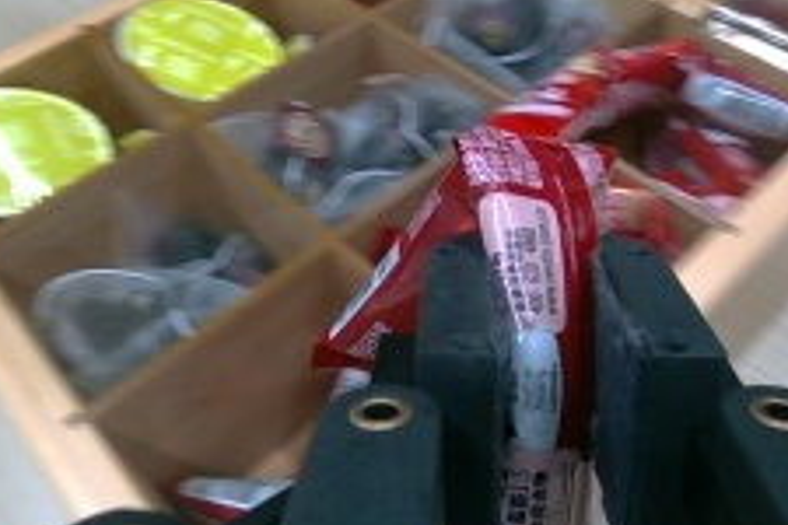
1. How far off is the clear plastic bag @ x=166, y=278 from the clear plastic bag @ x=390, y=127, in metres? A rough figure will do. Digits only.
0.08
